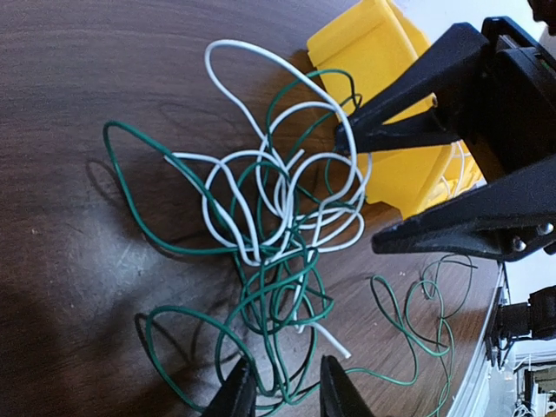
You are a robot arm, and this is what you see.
**Work out which of point 100,283 and point 199,56 is closer to the camera.**
It's point 100,283.

**In this image, is point 148,236 over 46 mm away from the camera? Reply YES or NO.**
YES.

**Point 512,87 is how far from the camera?**
Maybe 83 mm.

**which is nearer, point 255,96 or point 206,340**
Should be point 206,340.

**Estimate the distance that separates point 199,56 and point 148,236.**
Estimated: 106 mm.

**Tell me the distance from the viewpoint to point 195,234.**
120 mm.

